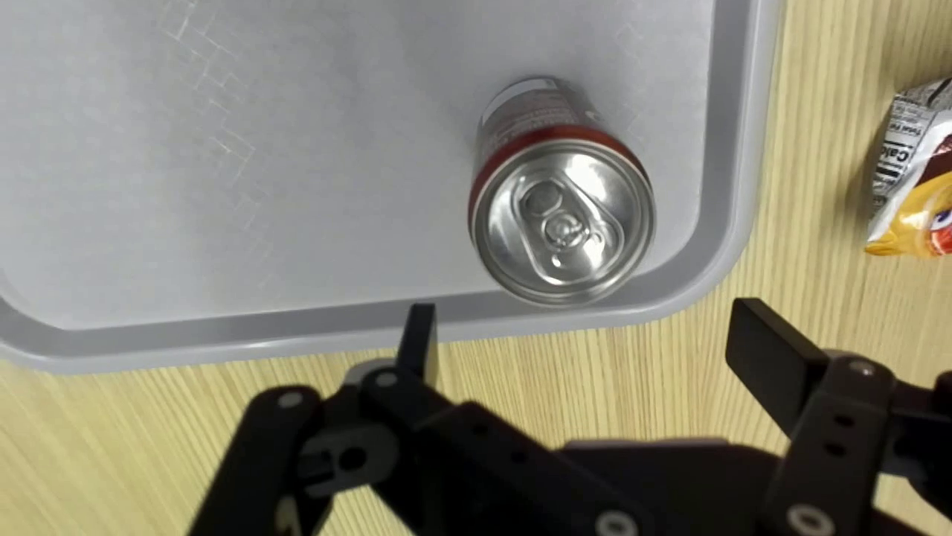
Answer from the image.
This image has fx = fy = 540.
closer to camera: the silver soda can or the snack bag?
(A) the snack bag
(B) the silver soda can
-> B
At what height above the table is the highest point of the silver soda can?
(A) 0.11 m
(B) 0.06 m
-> A
